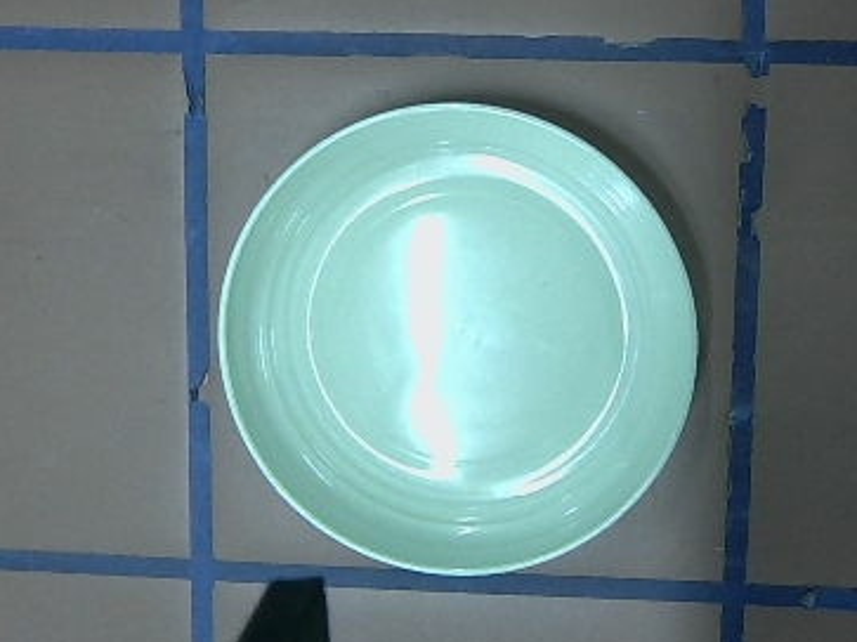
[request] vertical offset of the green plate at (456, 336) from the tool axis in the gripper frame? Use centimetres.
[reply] 3.4 down
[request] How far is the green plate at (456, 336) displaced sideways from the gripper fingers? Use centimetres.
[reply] 6.2 to the left
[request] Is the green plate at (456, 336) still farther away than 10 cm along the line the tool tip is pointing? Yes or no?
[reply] yes
